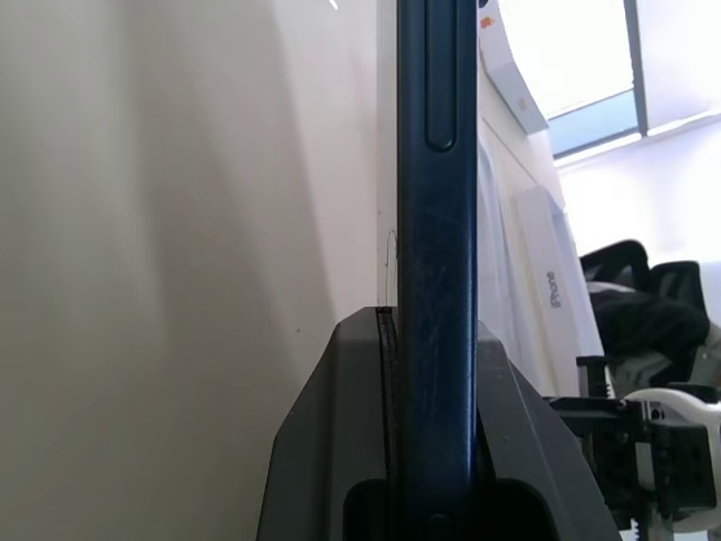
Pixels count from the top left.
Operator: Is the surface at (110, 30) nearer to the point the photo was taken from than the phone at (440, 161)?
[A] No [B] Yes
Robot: A
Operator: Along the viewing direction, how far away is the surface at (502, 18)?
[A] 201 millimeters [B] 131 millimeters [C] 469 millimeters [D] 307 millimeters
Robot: C
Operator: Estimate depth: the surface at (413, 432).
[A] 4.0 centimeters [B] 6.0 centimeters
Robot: B
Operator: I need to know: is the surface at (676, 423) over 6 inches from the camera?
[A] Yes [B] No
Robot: A
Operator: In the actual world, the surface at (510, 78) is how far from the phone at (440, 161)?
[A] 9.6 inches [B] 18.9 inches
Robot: B
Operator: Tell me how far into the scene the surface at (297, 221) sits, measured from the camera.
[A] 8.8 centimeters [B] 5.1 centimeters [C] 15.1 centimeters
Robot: C
